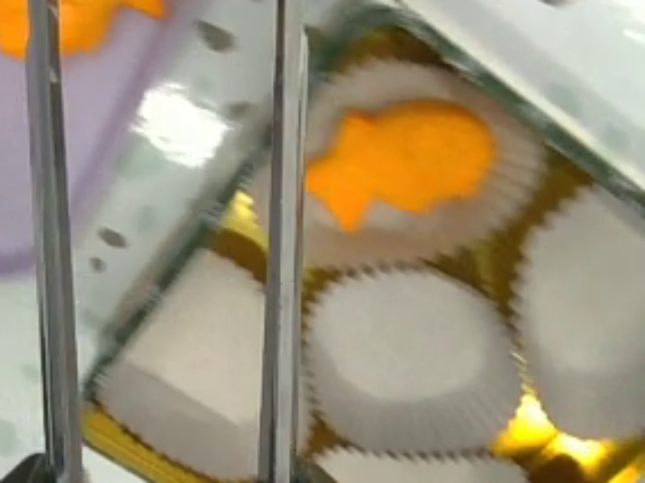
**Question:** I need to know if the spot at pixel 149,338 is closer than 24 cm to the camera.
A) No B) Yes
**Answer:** A

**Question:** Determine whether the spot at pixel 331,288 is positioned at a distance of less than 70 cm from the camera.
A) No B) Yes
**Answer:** B

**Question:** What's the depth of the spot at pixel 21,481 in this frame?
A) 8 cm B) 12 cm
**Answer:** B

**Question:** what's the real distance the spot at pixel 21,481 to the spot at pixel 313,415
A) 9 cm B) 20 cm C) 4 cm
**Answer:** B

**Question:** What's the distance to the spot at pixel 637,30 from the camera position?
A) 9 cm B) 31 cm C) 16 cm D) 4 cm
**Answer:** B

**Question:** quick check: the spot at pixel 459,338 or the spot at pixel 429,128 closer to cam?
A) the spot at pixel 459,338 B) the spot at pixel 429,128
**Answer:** B

